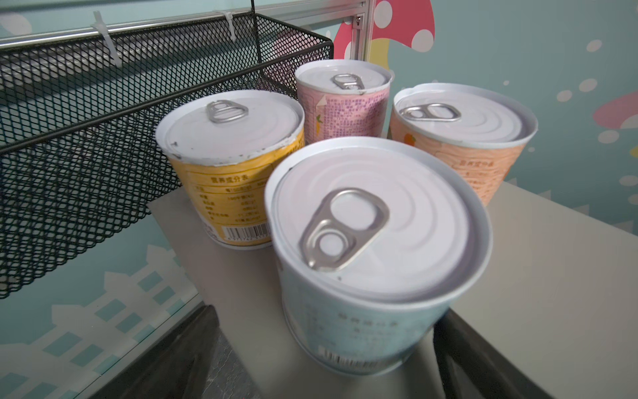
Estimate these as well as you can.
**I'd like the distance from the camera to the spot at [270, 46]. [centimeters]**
The spot at [270, 46] has a depth from the camera of 32.5 cm.

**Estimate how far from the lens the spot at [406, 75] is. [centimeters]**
In camera coordinates, the spot at [406, 75] has a depth of 53.7 cm.

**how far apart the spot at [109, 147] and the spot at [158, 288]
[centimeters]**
The spot at [158, 288] lies at a distance from the spot at [109, 147] of about 38.0 cm.

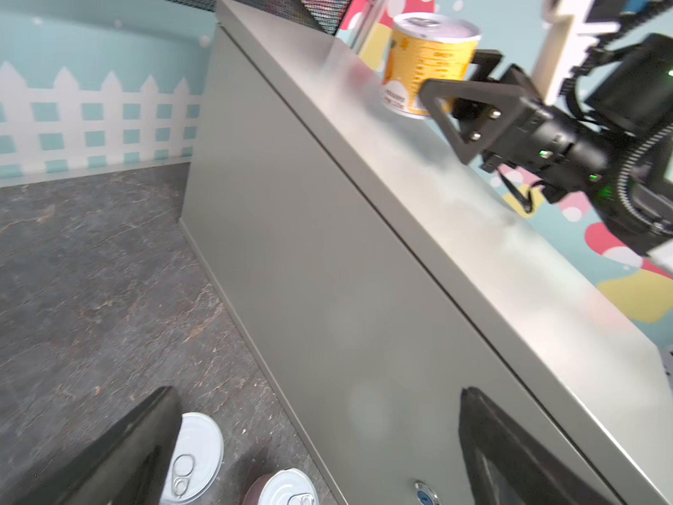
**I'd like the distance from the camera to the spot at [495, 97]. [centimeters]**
The spot at [495, 97] has a depth from the camera of 23.8 cm.

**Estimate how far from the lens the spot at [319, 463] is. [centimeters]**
In camera coordinates, the spot at [319, 463] has a depth of 40.6 cm.

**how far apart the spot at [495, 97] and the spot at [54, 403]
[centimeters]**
The spot at [54, 403] lies at a distance from the spot at [495, 97] of about 53.2 cm.

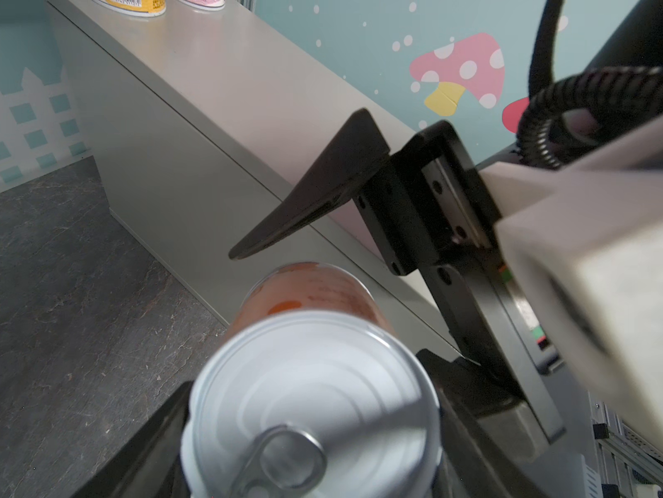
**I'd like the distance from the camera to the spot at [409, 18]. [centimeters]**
The spot at [409, 18] has a depth from the camera of 59.3 cm.

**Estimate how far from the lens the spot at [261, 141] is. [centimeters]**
In camera coordinates, the spot at [261, 141] has a depth of 23.0 cm.

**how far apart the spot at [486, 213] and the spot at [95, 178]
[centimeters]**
The spot at [95, 178] lies at a distance from the spot at [486, 213] of about 69.0 cm.

